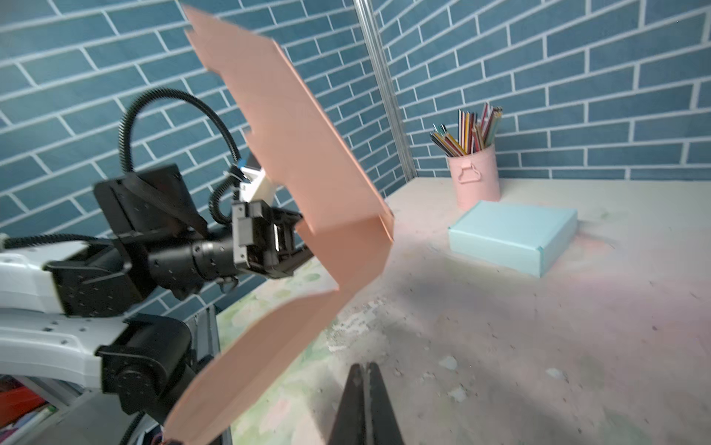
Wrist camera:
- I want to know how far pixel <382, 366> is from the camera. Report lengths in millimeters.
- 324 millimeters
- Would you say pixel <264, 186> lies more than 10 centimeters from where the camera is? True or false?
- true
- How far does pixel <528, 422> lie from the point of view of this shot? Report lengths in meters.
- 0.225 meters
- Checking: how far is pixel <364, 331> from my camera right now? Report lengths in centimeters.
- 38.6 centimeters
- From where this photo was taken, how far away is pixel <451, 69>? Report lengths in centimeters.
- 63.4 centimeters
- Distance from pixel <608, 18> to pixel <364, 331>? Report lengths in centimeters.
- 60.1 centimeters
